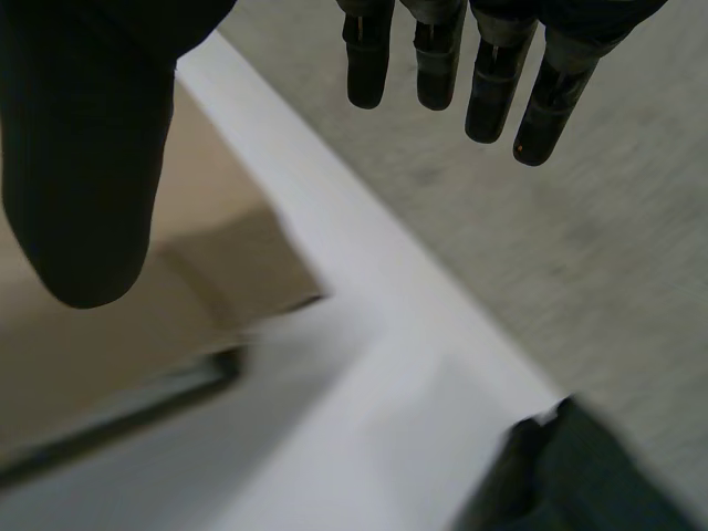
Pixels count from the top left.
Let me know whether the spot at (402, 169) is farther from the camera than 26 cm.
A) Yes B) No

A) Yes

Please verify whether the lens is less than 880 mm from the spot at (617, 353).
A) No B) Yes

B) Yes

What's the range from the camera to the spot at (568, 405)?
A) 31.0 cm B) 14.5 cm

A) 31.0 cm

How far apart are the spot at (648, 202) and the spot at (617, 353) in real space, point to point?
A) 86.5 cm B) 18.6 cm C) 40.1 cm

B) 18.6 cm

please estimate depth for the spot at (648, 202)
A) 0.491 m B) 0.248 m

A) 0.491 m

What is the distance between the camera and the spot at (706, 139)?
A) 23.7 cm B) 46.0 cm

B) 46.0 cm

